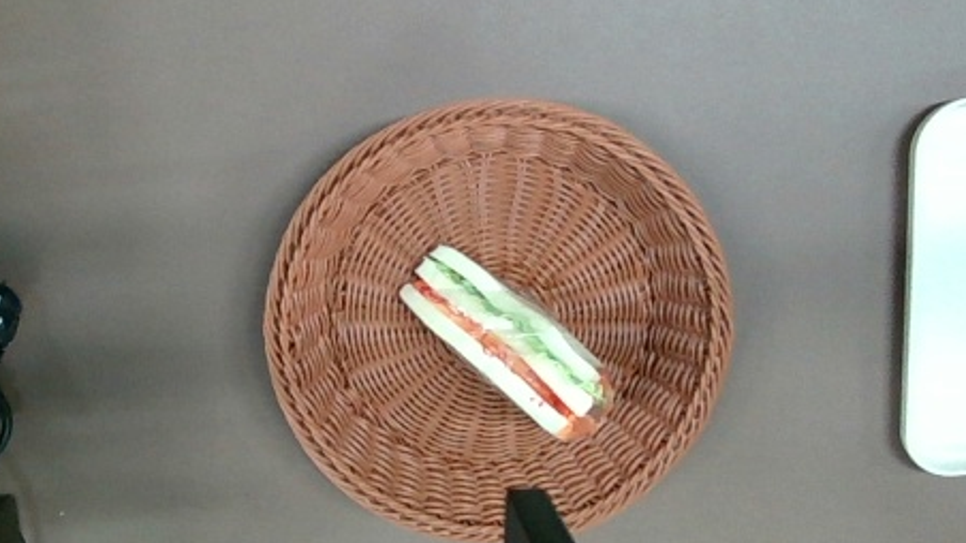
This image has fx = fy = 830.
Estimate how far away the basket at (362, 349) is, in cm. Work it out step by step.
Actual size ≈ 29.1 cm
Edges: (268, 357), (728, 282)
Size in the image = √((728 - 268)² + (357 - 282)²) = 466 px
Distance = focal length × actual size / size in the image = 830 × 29.1 / 466 = 51.8 cm
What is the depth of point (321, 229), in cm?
52.4
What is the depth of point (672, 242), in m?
0.525
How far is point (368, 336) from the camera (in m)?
0.570
